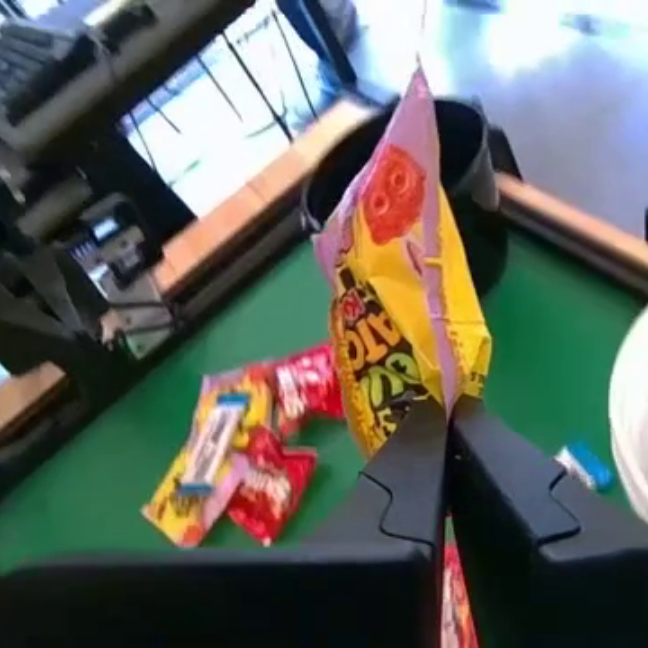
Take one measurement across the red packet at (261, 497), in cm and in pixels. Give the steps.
True size ≈ 6.3 cm
Edges: (247, 531), (283, 449)
Apparent size = √((283 − 247)² + (531 − 449)²) = 90 px
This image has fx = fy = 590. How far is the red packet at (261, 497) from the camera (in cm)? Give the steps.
Depth = focal length × true size / apparent size = 590 × 6.3 / 90 = 41.3 cm
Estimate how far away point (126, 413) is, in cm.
56.8
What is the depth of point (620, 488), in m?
0.342
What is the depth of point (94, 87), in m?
0.742
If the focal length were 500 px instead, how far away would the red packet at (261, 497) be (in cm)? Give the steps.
Depth = focal length × true size / apparent size = 500 × 6.3 / 90 = 35.0 cm
